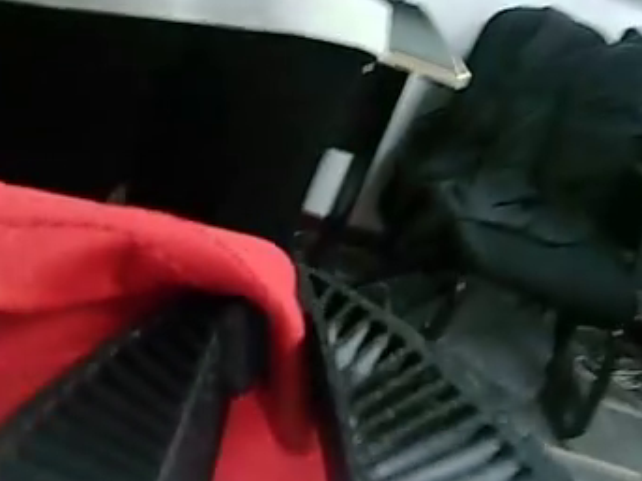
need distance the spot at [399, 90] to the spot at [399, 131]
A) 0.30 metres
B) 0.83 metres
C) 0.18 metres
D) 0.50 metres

C

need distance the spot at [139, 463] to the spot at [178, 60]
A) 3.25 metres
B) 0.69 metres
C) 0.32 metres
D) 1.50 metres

B

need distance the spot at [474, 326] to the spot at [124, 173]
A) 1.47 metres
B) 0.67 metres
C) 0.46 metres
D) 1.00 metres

A

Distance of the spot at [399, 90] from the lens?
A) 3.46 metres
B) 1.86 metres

B

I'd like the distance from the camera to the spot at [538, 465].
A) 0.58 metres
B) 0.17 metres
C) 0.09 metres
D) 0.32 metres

C

